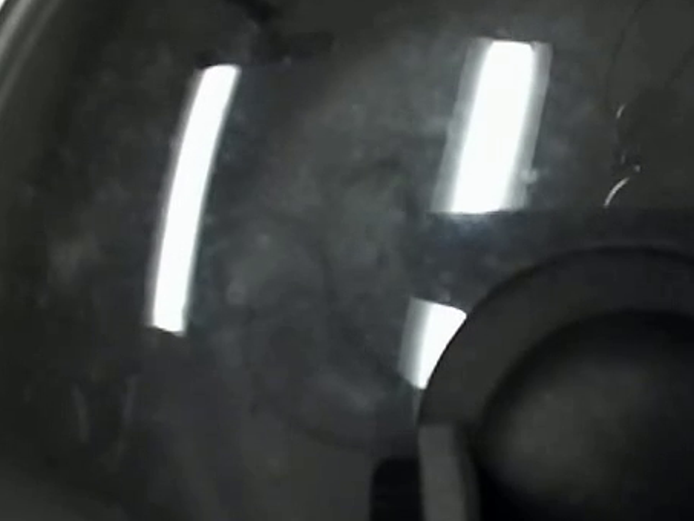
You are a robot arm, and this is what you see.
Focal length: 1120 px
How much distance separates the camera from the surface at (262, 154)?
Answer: 0.23 metres.
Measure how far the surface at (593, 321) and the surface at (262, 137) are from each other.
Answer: 0.09 metres.
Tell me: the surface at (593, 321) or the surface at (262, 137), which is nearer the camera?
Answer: The surface at (593, 321).
